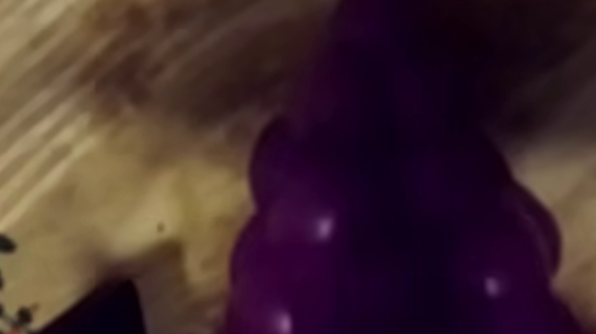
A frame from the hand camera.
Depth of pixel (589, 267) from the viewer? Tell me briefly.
The distance from the camera to pixel (589, 267) is 15.0 centimetres.
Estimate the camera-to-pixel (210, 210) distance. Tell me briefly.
In camera coordinates, pixel (210, 210) has a depth of 17.0 centimetres.
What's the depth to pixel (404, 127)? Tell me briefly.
The camera is separated from pixel (404, 127) by 11.7 centimetres.
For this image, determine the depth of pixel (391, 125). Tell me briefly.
Pixel (391, 125) has a depth from the camera of 11.7 centimetres.
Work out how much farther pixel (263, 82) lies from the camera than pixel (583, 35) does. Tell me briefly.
The front-to-back separation from pixel (583, 35) back to pixel (263, 82) is 2.1 centimetres.
